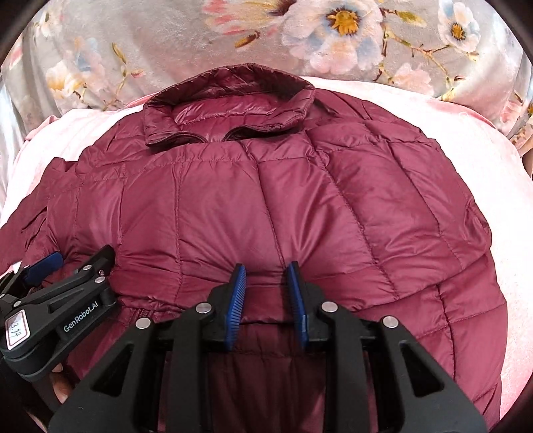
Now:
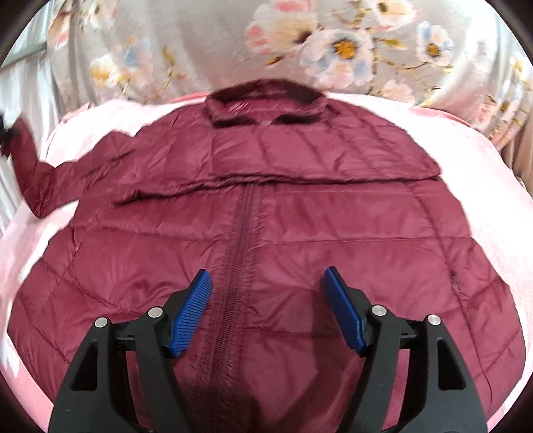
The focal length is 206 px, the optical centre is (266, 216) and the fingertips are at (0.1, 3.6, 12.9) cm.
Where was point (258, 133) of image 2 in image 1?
[183, 173]
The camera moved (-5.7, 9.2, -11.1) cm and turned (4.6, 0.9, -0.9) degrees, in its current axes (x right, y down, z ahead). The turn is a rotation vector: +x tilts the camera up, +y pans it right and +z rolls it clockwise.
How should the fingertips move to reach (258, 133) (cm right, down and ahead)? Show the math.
Same point in image 1: (183, 173)
Lens distortion: small
Without the rotation = (183, 173) rotated by (-4.6, -0.9, 0.9) degrees = (181, 188)
Parallax in x = 181 − 258 = -77 px
Pixels from centre = 181 − 266 = -85 px
Depth = (focal length × move right − pixels from centre × move ahead) / parallax = (206 × (-5.7) − (-85) × (-11.1)) / (-77) = (-1174.2 − 943.5) / (-77) = -2117.7 / (-77) = 27.5 cm
Right of the camera ≈ -1.2 cm
Down from the camera ≈ -11.6 cm
Offset = (right, down, depth) − fingertips = (-1.2, -11.6, 27.5) − (0.1, 3.6, 12.9) = (-1.3, -15.2, 14.6) cm
Would closing now pinch that exact spot? no
